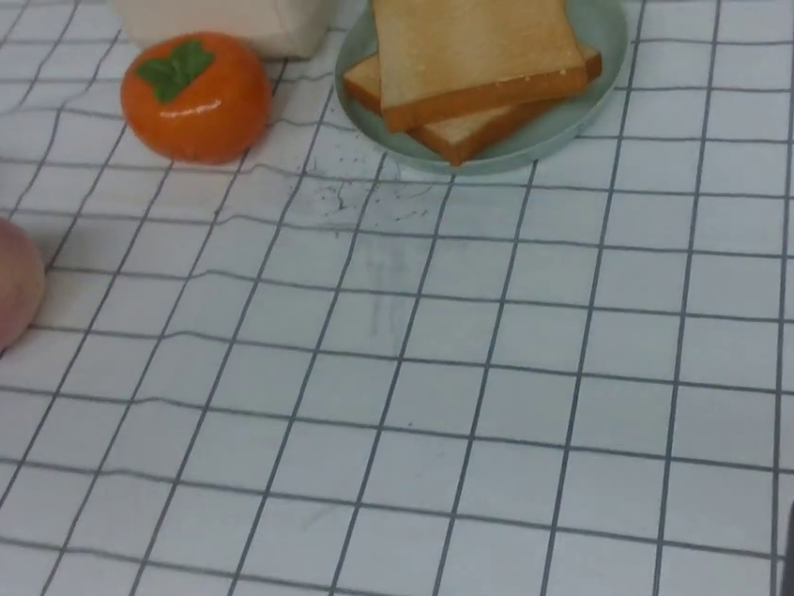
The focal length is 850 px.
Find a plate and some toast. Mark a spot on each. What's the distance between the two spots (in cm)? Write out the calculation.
Plate: at (600, 31), depth ≈ 53.6 cm
Toast: at (479, 54), depth ≈ 49.1 cm
Offset in the image plane ≈ 8.1 cm
Depth offset = 53.6 - 49.1 = 4.5 cm
Straight-line distance = √(offset in the image plane² + depth offset²) = √(8.1² + 4.5²) = 9.3 cm
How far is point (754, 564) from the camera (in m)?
0.36
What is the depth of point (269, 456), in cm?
43.1
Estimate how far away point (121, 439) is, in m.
0.45
